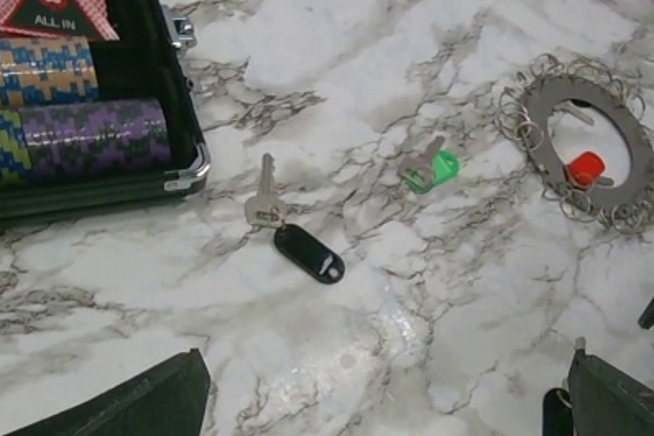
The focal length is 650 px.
how far in front of the tool tip is the black poker case at (x=137, y=68), along the approach
Answer:
9.9 inches.
Horizontal alignment with the black poker case at (x=137, y=68) requires moving which way, left or right?
Answer:
Left.
